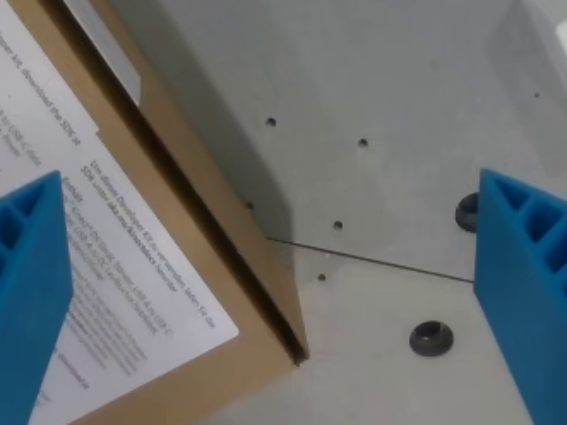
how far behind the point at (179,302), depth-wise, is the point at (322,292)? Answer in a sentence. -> Measured from the camera, the point at (322,292) sits behind the point at (179,302) by 6.9 centimetres.
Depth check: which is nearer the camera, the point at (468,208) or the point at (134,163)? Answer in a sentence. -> From the camera's viewpoint, the closer of the point at (468,208) and the point at (134,163) is the point at (134,163).
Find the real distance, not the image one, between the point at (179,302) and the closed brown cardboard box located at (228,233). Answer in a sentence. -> In the real scene, the point at (179,302) and the closed brown cardboard box located at (228,233) are separated by 3.0 centimetres, point to point.
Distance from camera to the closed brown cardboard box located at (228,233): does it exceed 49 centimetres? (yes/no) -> No
